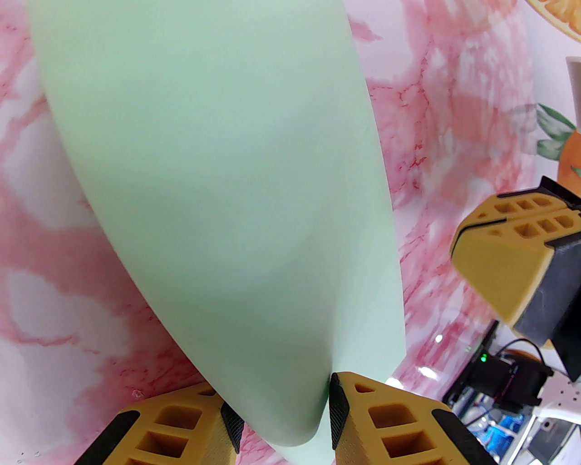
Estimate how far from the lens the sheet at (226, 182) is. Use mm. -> around 63 mm
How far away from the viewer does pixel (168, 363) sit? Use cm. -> around 7.3 cm
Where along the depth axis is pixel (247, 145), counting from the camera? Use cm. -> around 6.5 cm
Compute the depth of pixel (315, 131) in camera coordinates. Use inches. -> around 3.0 in
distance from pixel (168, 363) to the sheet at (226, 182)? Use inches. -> around 2.0 in
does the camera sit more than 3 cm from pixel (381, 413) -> yes
